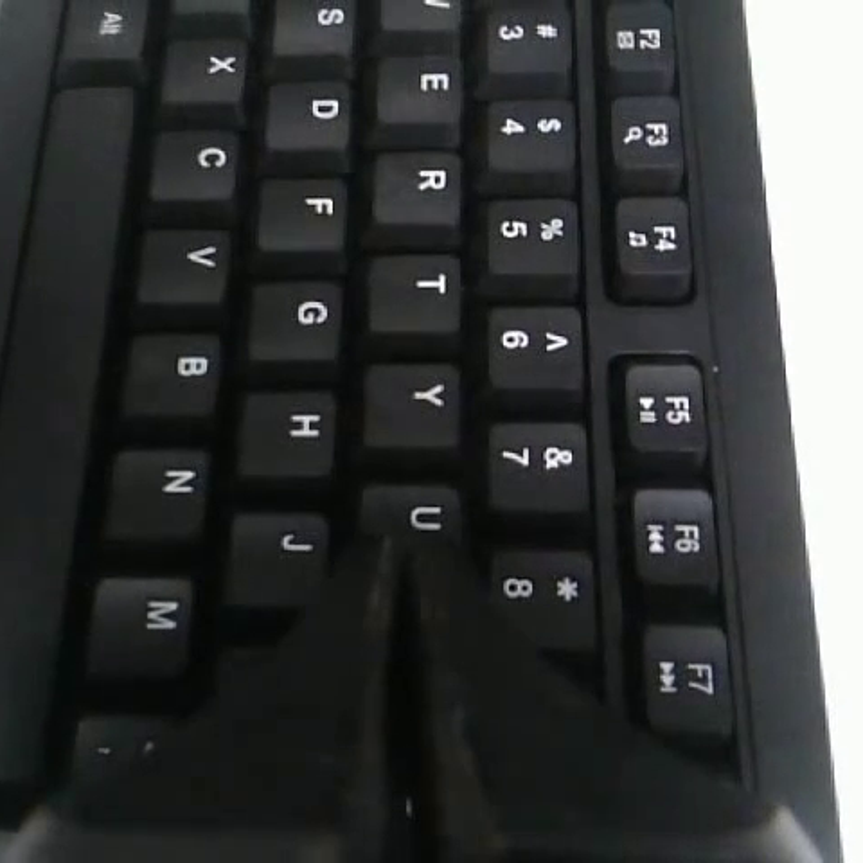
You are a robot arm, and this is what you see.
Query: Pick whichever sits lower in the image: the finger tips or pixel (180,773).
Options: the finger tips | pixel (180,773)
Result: pixel (180,773)
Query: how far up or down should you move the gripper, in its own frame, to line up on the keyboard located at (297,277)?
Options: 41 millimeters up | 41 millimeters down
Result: 41 millimeters up
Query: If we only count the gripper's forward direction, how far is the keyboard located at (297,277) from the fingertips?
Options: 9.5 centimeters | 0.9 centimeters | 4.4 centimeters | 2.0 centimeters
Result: 4.4 centimeters
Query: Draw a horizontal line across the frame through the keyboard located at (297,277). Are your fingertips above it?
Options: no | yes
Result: no
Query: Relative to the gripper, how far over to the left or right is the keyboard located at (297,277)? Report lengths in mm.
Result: 17 millimeters left.
